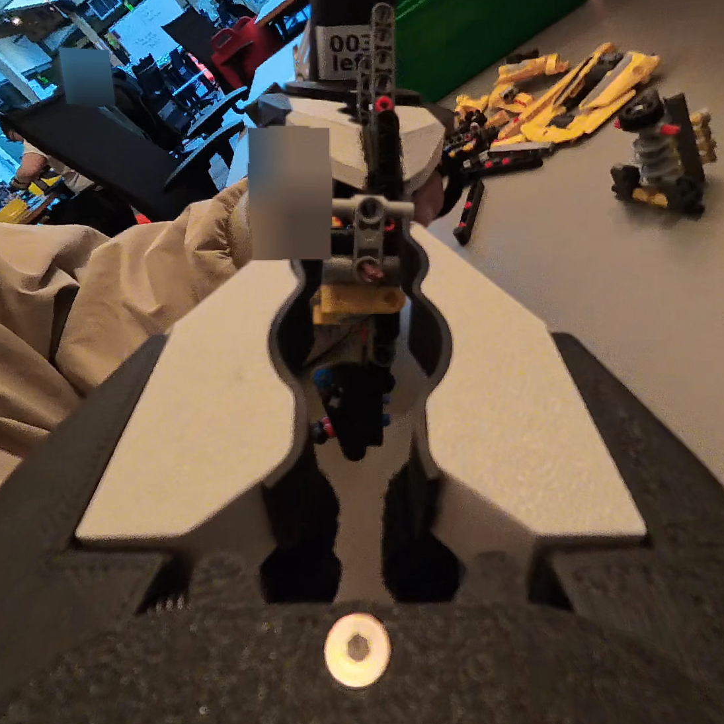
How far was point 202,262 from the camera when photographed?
40.0 centimetres

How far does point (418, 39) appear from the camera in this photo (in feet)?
1.690

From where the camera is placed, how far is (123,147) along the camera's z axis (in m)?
1.357

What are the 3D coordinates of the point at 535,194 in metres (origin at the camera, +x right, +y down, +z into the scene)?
(0.122, -0.122, 0.358)

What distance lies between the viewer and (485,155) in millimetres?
415

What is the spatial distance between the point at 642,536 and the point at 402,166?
0.422 feet

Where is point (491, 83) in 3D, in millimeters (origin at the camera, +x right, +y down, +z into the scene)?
(136, -296, 517)

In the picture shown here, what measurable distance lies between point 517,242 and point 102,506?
12.25 inches

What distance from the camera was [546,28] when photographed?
0.527 meters

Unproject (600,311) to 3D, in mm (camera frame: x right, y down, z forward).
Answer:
(120, -29, 265)

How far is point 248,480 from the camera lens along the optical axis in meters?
0.072

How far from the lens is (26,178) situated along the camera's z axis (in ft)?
10.355

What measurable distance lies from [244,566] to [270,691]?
1.5cm

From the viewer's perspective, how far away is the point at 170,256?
16.29 inches

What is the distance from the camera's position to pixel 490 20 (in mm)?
512
